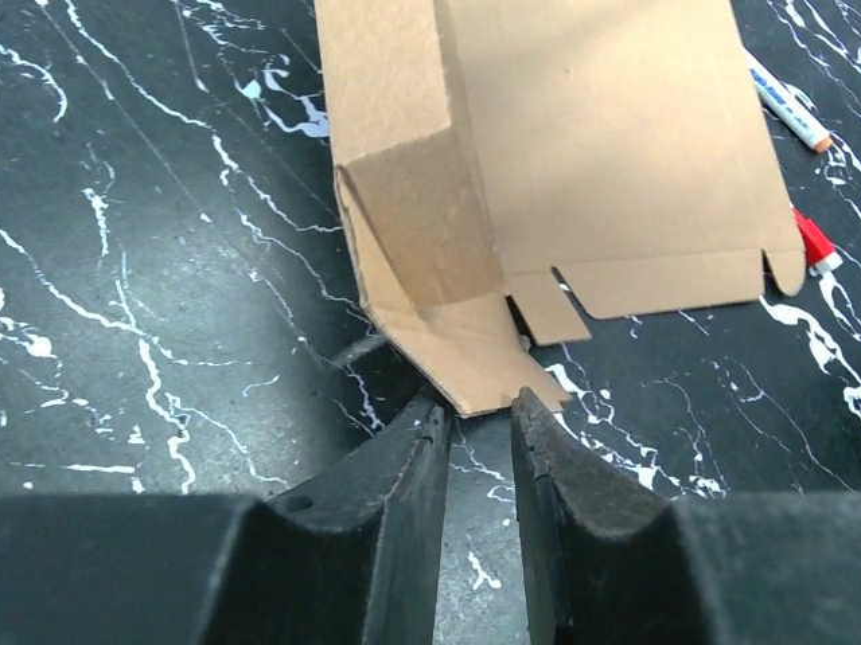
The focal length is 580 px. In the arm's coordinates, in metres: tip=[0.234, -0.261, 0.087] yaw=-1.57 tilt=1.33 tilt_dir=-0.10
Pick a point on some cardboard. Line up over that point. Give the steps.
Cardboard: at (550, 144)
Going straight down, the gripper lands at: (406, 457)
Gap right in the picture ≈ 0.061 m
Gap up in the picture ≈ 0.159 m
Picture right, in the arm's axes = (cos(yaw), sin(yaw)) = (cos(-1.57), sin(-1.57)) = (0.001, -1.000)
Picture up, in the arm's axes = (-sin(yaw), cos(yaw)) = (1.000, 0.001)
Move = gap right × picture right + gap up × picture up = 0.061 × (0.001, -1.000) + 0.159 × (1.000, 0.001) = (0.159, -0.061) m
New position = tip + move = (0.234, -0.261) + (0.159, -0.061) = (0.393, -0.322) m
Length of the move = √(0.159² + (-0.061)²) = 0.170 m
Lined up before the move (within 0.02 m)? 0.170 ≥ 0.02, so no
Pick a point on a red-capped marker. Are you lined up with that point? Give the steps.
Red-capped marker: at (824, 261)
Going straight down, the gripper lands at: (406, 457)
Gap right in the picture ≈ 0.235 m
Gap up in the picture ≈ 0.128 m
Picture right, in the arm's axes = (cos(yaw), sin(yaw)) = (cos(-1.57), sin(-1.57)) = (0.001, -1.000)
Picture up, in the arm's axes = (-sin(yaw), cos(yaw)) = (1.000, 0.001)
Move = gap right × picture right + gap up × picture up = 0.235 × (0.001, -1.000) + 0.128 × (1.000, 0.001) = (0.128, -0.235) m
New position = tip + move = (0.234, -0.261) + (0.128, -0.235) = (0.362, -0.496) m
Length of the move = √(0.128² + (-0.235)²) = 0.268 m
Lined up (within 0.02 m)? 0.268 ≥ 0.02, so no
